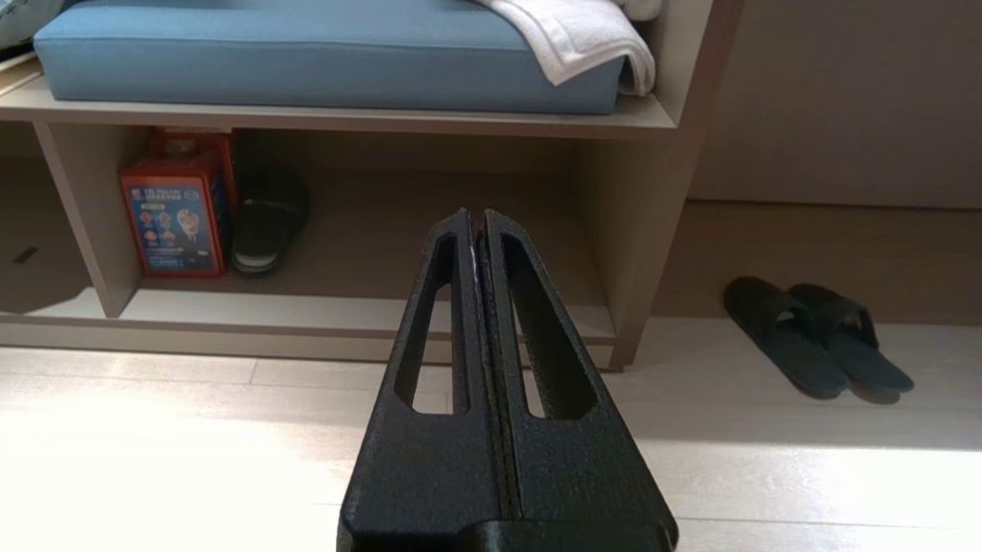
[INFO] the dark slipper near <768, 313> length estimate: 0.251 m
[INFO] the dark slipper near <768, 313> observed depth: 1.041 m
